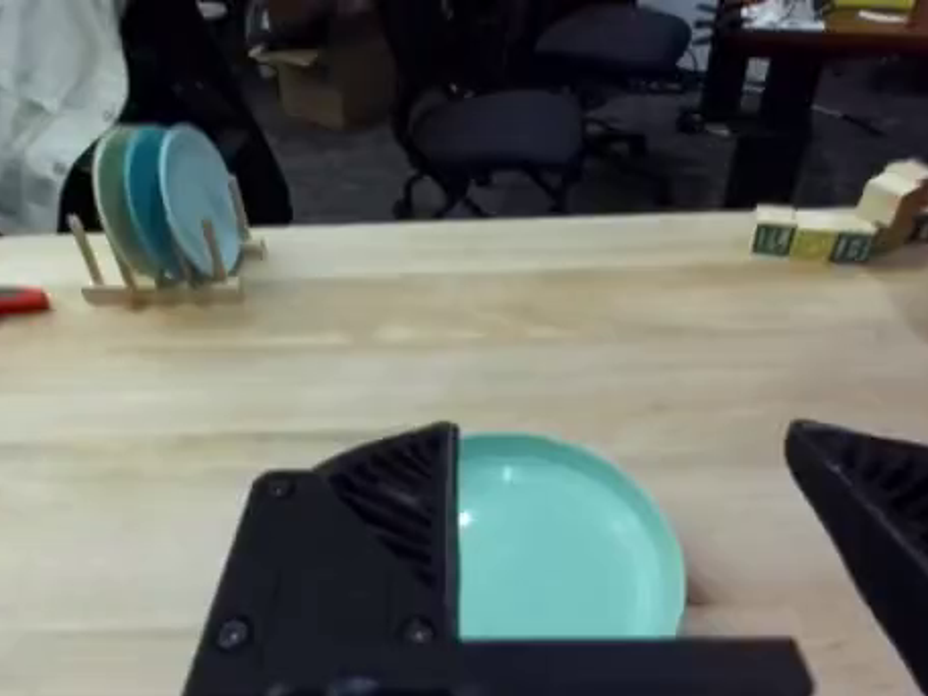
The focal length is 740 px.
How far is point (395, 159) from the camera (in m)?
2.80
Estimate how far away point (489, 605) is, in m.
0.38
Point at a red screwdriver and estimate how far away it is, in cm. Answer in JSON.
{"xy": [5, 302], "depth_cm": 58.8}
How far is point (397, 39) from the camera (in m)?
1.76
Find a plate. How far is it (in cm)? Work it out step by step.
Location: (194, 174)
Edge pixels: (185, 124), (210, 272)
Apparent size = sqrt((210 - 185)^2 + (272 - 124)^2) = 150 px
Real size ≈ 11.7 cm
Depth = focal length * real size / apparent size = 740 * 11.7 / 150 = 57.7 cm
